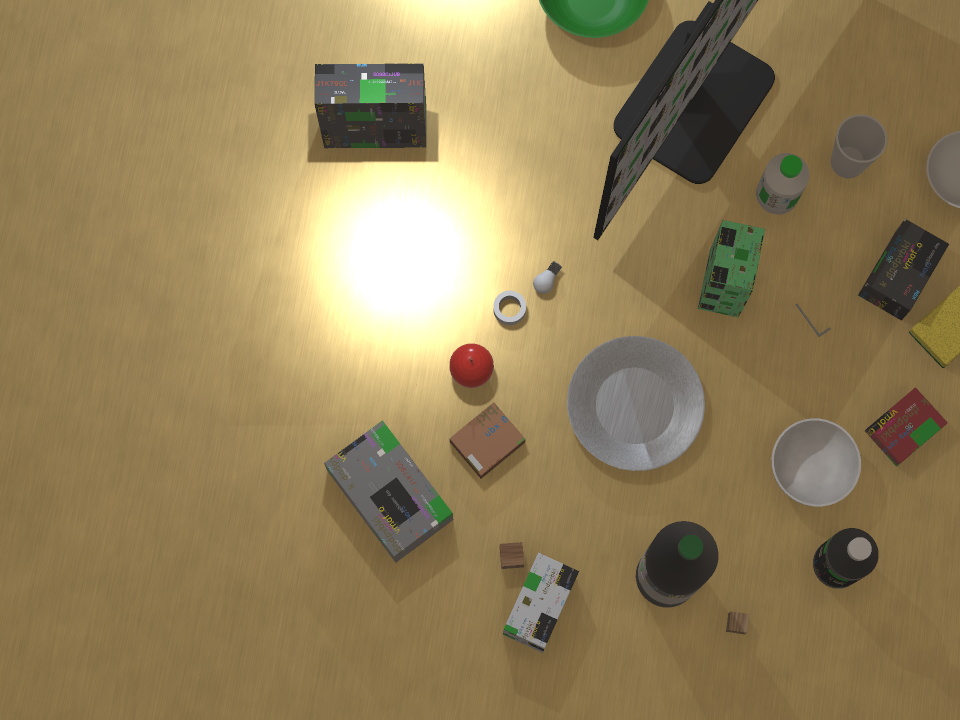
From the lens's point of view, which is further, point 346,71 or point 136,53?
point 136,53

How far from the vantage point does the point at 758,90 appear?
112.34 inches

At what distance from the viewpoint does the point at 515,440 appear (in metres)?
2.713

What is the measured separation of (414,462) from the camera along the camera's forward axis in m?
2.666

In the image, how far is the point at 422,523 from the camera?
104.16 inches

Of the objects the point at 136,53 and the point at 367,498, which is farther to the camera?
the point at 136,53

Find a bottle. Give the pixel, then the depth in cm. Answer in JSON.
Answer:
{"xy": [845, 558], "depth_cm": 256.3}

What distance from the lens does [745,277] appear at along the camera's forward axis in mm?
2640

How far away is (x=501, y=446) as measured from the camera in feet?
8.893

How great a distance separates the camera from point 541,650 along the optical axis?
8.669ft

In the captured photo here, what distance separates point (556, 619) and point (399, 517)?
0.848ft

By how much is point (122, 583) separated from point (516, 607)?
1.837ft

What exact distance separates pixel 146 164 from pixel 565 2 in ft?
2.214

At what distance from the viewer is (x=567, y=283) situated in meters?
2.794

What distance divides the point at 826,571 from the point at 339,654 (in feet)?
2.246

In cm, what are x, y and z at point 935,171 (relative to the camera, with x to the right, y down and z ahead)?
(67.3, -27.9, 282.5)

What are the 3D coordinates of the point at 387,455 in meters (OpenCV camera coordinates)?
(-0.129, 0.133, 2.667)
